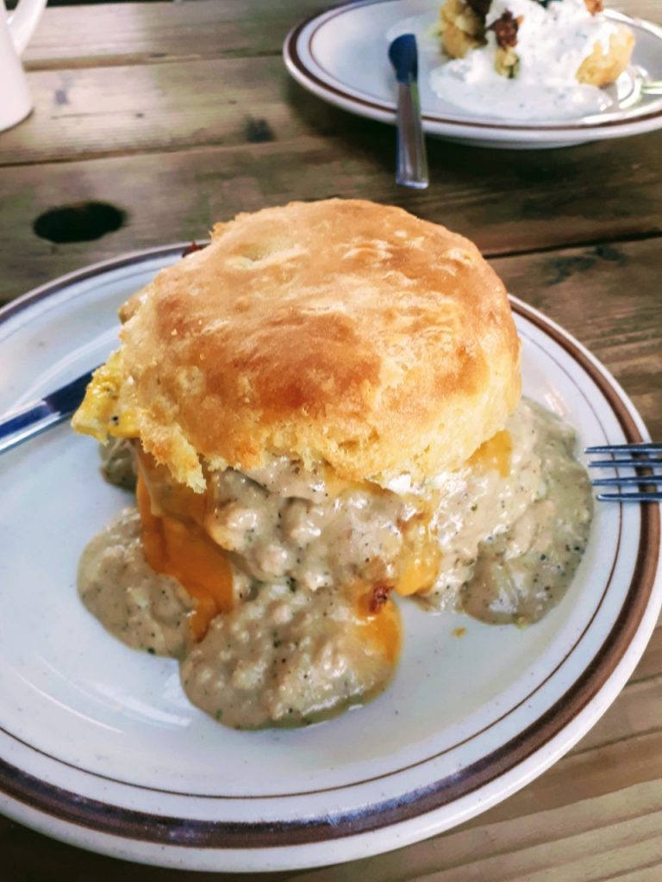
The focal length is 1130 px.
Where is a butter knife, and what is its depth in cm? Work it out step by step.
Position in the image: (408, 114)
Endpoints: (402, 34), (416, 189)
Size in the image = √((416 - 402)² + (189 - 34)²) = 156 px
Real size ≈ 8.1 cm
Depth = focal length × real size / size in the image = 1130 × 8.1 / 156 = 58.7 cm
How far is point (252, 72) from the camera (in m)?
0.70
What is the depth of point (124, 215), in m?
0.57
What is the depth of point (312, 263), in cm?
38.2
